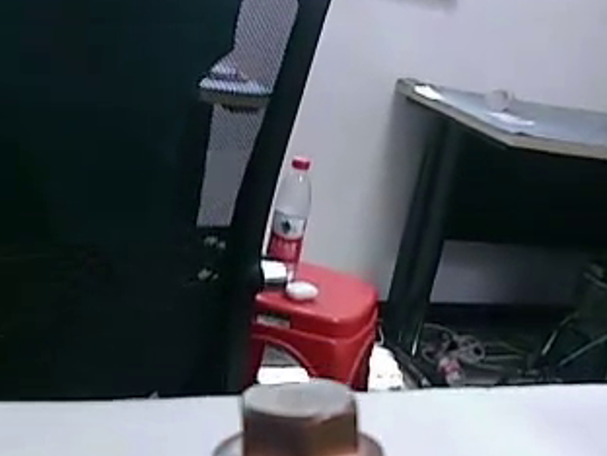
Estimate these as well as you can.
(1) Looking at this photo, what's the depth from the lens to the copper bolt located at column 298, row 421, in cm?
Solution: 11.4 cm.
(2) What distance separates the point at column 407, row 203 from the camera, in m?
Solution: 2.597 m.
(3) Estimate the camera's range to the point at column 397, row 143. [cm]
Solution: 253.8 cm.
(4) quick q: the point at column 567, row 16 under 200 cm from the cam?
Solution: No.
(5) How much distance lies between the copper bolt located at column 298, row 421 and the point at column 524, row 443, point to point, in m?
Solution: 0.506 m.
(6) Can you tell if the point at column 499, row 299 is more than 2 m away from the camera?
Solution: Yes.
